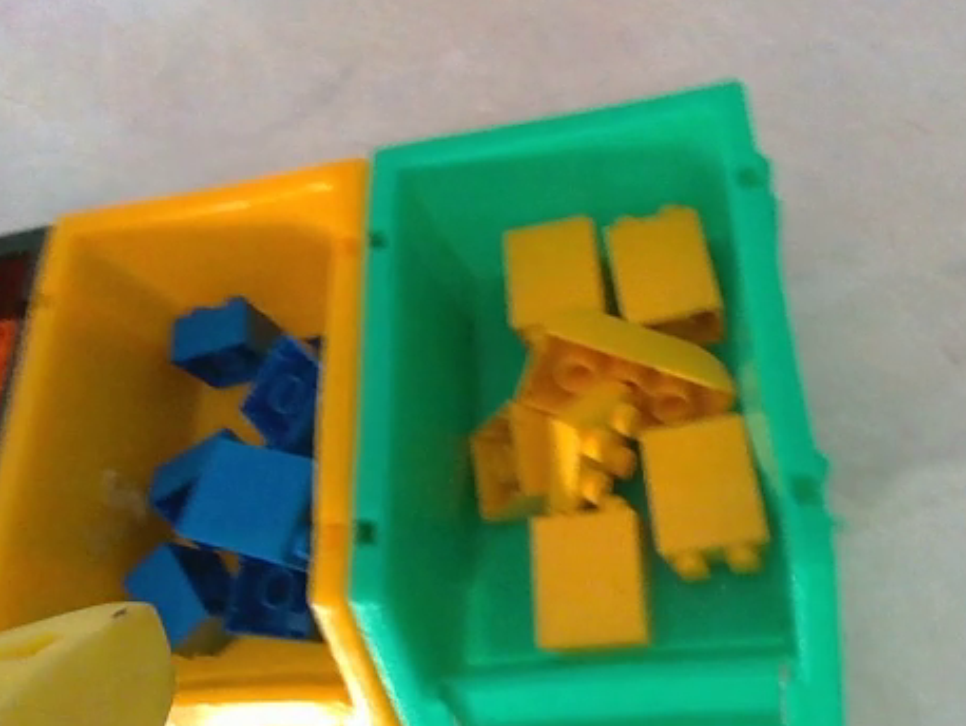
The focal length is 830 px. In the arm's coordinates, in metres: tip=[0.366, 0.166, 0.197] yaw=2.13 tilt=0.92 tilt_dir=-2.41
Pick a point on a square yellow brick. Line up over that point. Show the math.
Square yellow brick: pixel (587, 564)
Where the gripper would land: (698, 689)
Offset right in the picture ≈ -0.030 m
Offset up in the picture ≈ 0.034 m
Picture right, in the arm's axes = (cos(yaw), sin(yaw)) = (cos(2.13), sin(2.13)) = (-0.531, 0.848)
Picture up, in the arm's axes = (-sin(yaw), cos(yaw)) = (-0.848, -0.531)
Move = offset right * picture right + offset up * picture up = -0.030 * (-0.531, 0.848) + 0.034 * (-0.848, -0.531) = (-0.013, -0.043) m
Goal = tip + move = (0.366, 0.166) + (-0.013, -0.043) = (0.353, 0.123) m
Distance to move = sqrt((-0.013)^2 + (-0.043)^2) = 0.045 m
Lined up before the move (within 0.02 m)? 0.045 >= 0.02, so no
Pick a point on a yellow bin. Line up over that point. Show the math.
Yellow bin: pixel (104, 410)
Where the gripper would land: (698, 689)
Offset right in the picture ≈ -0.196 m
Offset up in the picture ≈ 0.091 m
Picture right, in the arm's axes = (cos(yaw), sin(yaw)) = (cos(2.13), sin(2.13)) = (-0.531, 0.848)
Picture up, in the arm's axes = (-sin(yaw), cos(yaw)) = (-0.848, -0.531)
Move = offset right * picture right + offset up * picture up = -0.196 * (-0.531, 0.848) + 0.091 * (-0.848, -0.531) = (0.027, -0.215) m
Goal = tip + move = (0.366, 0.166) + (0.027, -0.215) = (0.393, -0.049) m
Distance to move = sqrt(0.027^2 + (-0.215)^2) = 0.217 m
Lined up before the move (within 0.02 m)? 0.217 >= 0.02, so no
